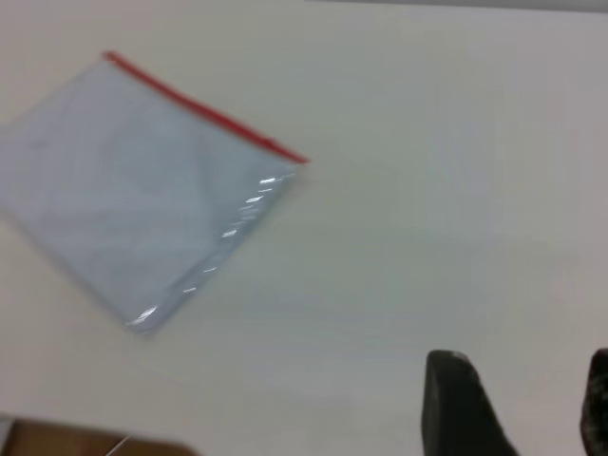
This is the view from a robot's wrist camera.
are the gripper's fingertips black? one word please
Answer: yes
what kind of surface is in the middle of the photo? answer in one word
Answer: table
Along the viewing direction, how far away is the point at (197, 277) (millimeters)? A rough figure will do. Answer in JSON.
Answer: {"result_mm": 542}
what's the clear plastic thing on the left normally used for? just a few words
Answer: holding and storing small items
